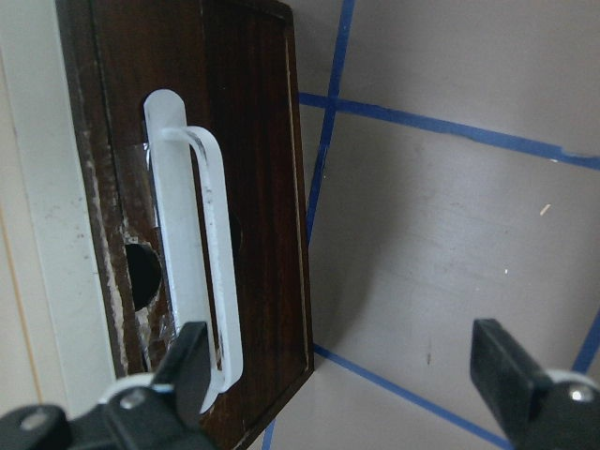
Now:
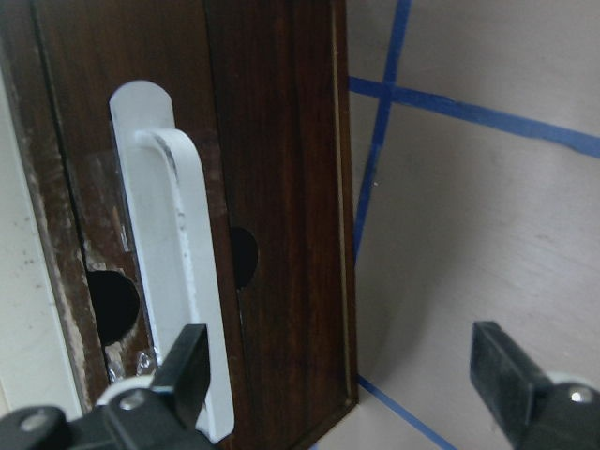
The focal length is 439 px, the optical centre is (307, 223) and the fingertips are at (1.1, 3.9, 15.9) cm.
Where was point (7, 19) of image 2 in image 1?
[77, 38]
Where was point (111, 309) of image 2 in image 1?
[139, 278]
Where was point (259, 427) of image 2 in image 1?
[245, 388]
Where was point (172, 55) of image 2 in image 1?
[182, 70]
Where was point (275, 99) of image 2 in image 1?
[250, 108]
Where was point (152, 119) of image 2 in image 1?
[173, 119]
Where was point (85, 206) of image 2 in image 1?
[125, 189]
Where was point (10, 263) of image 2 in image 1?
[67, 236]
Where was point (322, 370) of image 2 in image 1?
[288, 340]
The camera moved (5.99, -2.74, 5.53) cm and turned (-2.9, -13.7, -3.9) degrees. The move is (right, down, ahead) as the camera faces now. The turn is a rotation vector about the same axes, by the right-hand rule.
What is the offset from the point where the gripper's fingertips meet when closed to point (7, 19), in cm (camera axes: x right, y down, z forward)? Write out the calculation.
Match in image 1: (77, 38)
Lens distortion: small
With the camera's turn undone = (77, 38) rotated by (2.9, 13.7, 3.9) degrees = (207, 18)
Shift in x = 207 - 7 = 200 px
Pixels from centre = 207 - 307 = -100 px
Depth = (focal length × move right - pixels from centre × move ahead) / shift = (439 × 5.99 - (-100) × 5.53) / 200 = (2629.61 - (-553)) / 200 = 3182.61 / 200 = 15.9 cm
Right of the camera ≈ -11.0 cm
Down from the camera ≈ -7.5 cm
From the fingertips = (right, down, depth) - fingertips = (-11.0, -7.5, 15.9) - (1.1, 3.9, 15.9) = (-12.1, -11.4, 0.0) cm
Would the fingertips close on that exact spot? no
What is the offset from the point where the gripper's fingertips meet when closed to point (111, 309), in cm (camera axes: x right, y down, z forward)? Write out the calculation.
Match in image 1: (139, 278)
Lens distortion: small
With the camera's turn undone = (139, 278) rotated by (2.9, 13.7, 3.9) degrees = (249, 246)
Shift in x = 249 - 111 = 138 px
Pixels from centre = 249 - 307 = -58 px
Depth = (focal length × move right - pixels from centre × move ahead) / shift = (439 × 5.99 - (-58) × 5.53) / 138 = (2629.61 - (-320.74)) / 138 = 2950.35 / 138 = 21.4 cm
Right of the camera = (x - centre x) × depth / focal length = (111 - 307) × 21.4 / 439 = -9.6 cm
Down from the camera = (y - centre y) × depth / focal length = (309 - 223) × 21.4 / 439 = 4.2 cm
From the fingertips = (right, down, depth) - fingertips = (-9.6, 4.2, 21.4) - (1.1, 3.9, 15.9) = (-10.7, 0.3, 5.5) cm
Would the fingertips close on that exact spot? no
